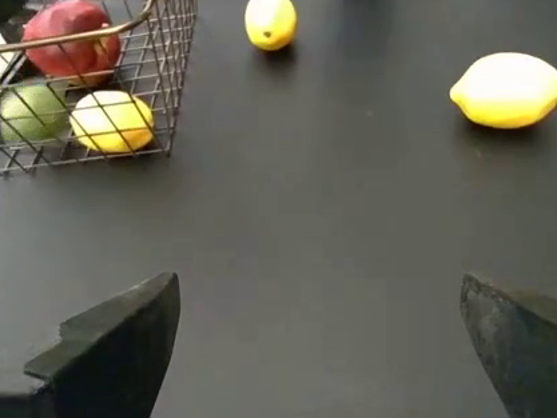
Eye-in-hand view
Operator: Set the gripper width for the lemon: how wide is it? Reply in plain English.
Robot: It's about 5.0 centimetres across.
Operator: The red apple vs the lemon, which is nearer the lens? Reply in plain English.
Robot: The lemon is the nearer one.
